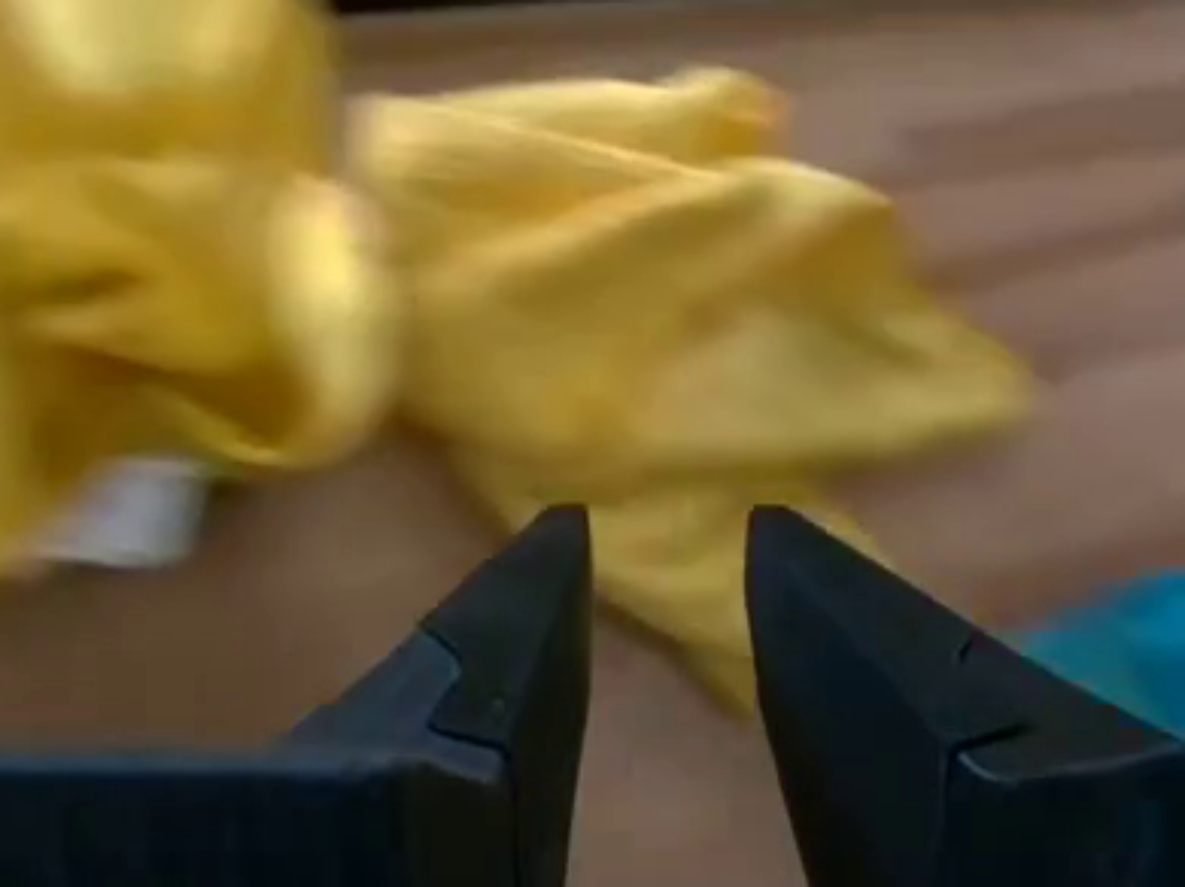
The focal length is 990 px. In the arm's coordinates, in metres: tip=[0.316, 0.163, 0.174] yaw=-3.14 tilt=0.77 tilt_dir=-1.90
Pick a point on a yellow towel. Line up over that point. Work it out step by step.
Yellow towel: pixel (688, 347)
Where the gripper would land: (428, 682)
Error right in the picture ~ 0.071 m
Error up in the picture ~ 0.100 m
Picture right, in the arm's axes = (cos(yaw), sin(yaw)) = (cos(-3.14), sin(-3.14)) = (-1.000, -0.002)
Picture up, in the arm's axes = (-sin(yaw), cos(yaw)) = (0.002, -1.000)
Move = error right * picture right + error up * picture up = 0.071 * (-1.000, -0.002) + 0.100 * (0.002, -1.000) = (-0.071, -0.100) m
Target = tip + move = (0.316, 0.163) + (-0.071, -0.100) = (0.245, 0.063) m
Distance to move = sqrt((-0.071)**2 + (-0.100)**2) = 0.123 m
Lined up before the move (within 0.02 m)? 0.123 >= 0.02, so no
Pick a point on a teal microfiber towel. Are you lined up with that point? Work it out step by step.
Teal microfiber towel: pixel (1168, 645)
Where the gripper would land: (428, 682)
Error right in the picture ~ 0.258 m
Error up in the picture ~ 0.018 m
Picture right, in the arm's axes = (cos(yaw), sin(yaw)) = (cos(-3.14), sin(-3.14)) = (-1.000, -0.002)
Picture up, in the arm's axes = (-sin(yaw), cos(yaw)) = (0.002, -1.000)
Move = error right * picture right + error up * picture up = 0.258 * (-1.000, -0.002) + 0.018 * (0.002, -1.000) = (-0.258, -0.019) m
Target = tip + move = (0.316, 0.163) + (-0.258, -0.019) = (0.058, 0.144) m
Distance to move = sqrt((-0.258)**2 + (-0.019)**2) = 0.259 m
Lined up (within 0.02 m)? 0.259 >= 0.02, so no
